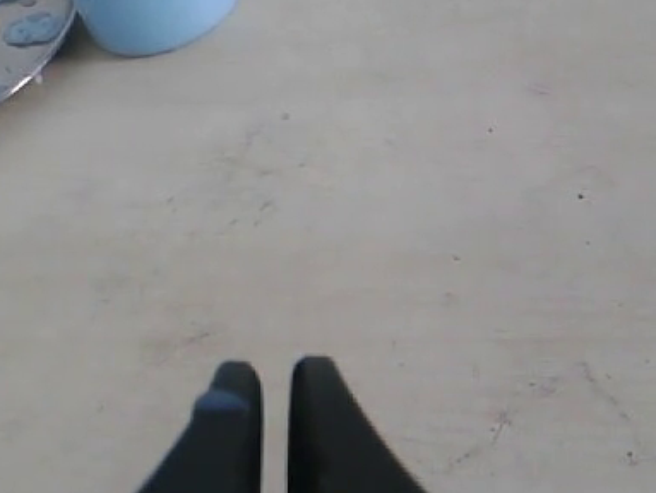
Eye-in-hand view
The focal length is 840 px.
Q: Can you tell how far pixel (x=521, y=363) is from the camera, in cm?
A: 27.4 centimeters
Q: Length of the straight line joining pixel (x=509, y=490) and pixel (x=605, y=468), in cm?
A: 2.7 centimeters
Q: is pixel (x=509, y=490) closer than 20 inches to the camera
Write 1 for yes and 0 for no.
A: 1
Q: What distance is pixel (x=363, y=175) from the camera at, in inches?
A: 13.5 inches
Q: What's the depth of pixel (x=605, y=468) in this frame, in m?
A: 0.248 meters
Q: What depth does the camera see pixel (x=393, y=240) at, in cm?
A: 31.9 centimeters
